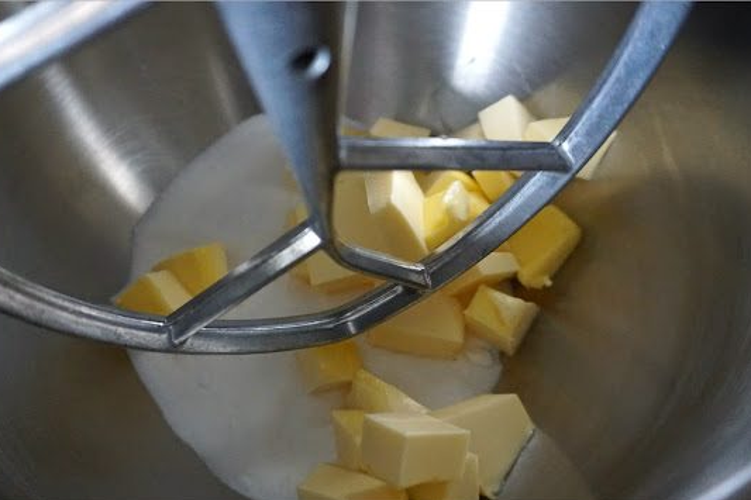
Q1. Which is nearest the camera out of the butter cube at column 413, row 448 and the spot at pixel column 99, row 234?
A1. butter cube at column 413, row 448

Q2. Depth reading at the spot at pixel column 282, row 375? Give it in cm. Number only.
A2. 28.1

Q3. Would you say the spot at pixel column 730, row 33 lies more than 18 cm from where the camera is? (yes/no)
A3. yes

